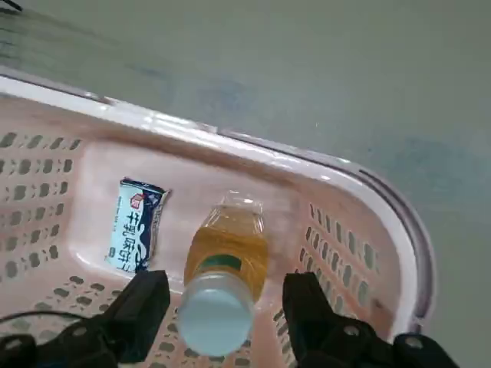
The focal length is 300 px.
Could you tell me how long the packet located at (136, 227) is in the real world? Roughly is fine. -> Best guess, 3 in.
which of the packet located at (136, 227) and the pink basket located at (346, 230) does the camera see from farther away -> The packet, it's more distant.
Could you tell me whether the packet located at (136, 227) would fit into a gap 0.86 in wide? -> No
